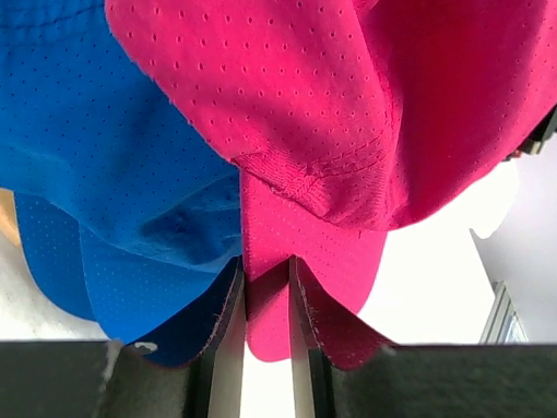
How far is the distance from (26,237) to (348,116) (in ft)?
0.582

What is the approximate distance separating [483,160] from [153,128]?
4.41 inches

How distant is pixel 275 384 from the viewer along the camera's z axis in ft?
1.237

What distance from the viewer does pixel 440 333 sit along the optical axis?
62.4 centimetres

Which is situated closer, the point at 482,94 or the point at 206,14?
the point at 206,14

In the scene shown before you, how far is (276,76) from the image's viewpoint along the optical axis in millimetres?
108

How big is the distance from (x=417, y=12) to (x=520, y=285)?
2.792ft

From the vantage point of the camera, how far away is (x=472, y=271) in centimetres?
76.4

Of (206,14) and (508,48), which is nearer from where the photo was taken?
(206,14)

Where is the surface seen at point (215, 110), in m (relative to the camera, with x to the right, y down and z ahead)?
(-0.016, -0.025, 0.109)

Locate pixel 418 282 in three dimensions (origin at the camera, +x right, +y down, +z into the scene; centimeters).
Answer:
(19.9, 10.4, 60.8)

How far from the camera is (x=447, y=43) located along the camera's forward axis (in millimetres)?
137

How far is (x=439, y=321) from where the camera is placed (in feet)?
2.064

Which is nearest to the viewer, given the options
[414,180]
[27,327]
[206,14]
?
[206,14]

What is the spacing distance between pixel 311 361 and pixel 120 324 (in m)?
0.178

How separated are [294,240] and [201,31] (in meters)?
0.071

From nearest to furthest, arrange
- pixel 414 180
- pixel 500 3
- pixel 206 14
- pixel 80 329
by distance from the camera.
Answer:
pixel 206 14 < pixel 500 3 < pixel 414 180 < pixel 80 329

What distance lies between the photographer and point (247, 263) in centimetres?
13.1

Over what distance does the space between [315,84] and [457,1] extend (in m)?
0.056

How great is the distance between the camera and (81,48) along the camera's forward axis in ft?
0.420

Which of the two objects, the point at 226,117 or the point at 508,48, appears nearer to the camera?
the point at 226,117

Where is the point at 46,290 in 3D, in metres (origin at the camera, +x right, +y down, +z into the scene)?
(-0.133, 0.047, 0.241)

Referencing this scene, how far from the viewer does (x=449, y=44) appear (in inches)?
5.38
